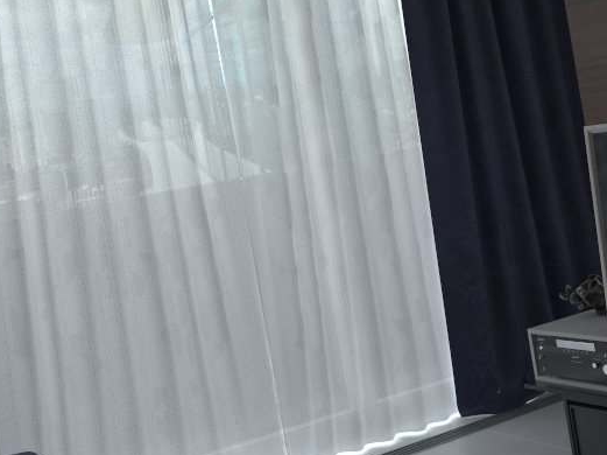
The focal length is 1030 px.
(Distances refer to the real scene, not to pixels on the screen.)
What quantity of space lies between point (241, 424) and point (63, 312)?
84 centimetres

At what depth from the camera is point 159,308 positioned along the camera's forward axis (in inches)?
152

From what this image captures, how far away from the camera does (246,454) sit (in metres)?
4.08

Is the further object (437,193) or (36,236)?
(437,193)

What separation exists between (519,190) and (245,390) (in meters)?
1.61

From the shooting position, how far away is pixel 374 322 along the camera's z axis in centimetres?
440

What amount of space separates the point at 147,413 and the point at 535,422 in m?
1.63

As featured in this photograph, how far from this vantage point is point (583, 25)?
334 cm

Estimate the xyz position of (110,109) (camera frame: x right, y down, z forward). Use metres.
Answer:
(-0.73, -0.45, 3.83)

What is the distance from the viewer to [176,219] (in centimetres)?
393

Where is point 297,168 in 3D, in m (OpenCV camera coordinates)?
(-0.03, -0.24, 4.23)

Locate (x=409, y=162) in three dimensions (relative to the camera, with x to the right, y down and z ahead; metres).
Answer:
(0.46, -0.29, 4.57)

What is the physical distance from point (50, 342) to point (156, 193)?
69 cm

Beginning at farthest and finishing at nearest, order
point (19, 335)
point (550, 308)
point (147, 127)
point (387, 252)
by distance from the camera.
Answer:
point (550, 308) → point (387, 252) → point (147, 127) → point (19, 335)

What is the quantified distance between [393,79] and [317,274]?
0.94 metres

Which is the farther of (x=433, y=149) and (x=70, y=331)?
(x=433, y=149)

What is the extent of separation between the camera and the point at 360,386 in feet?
14.4

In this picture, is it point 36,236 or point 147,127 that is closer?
point 36,236

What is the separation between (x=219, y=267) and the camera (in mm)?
4069

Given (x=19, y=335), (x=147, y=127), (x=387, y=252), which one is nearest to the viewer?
(x=19, y=335)

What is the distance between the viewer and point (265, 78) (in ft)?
13.5

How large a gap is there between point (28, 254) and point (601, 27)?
6.90 ft

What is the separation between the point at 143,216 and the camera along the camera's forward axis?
383 cm
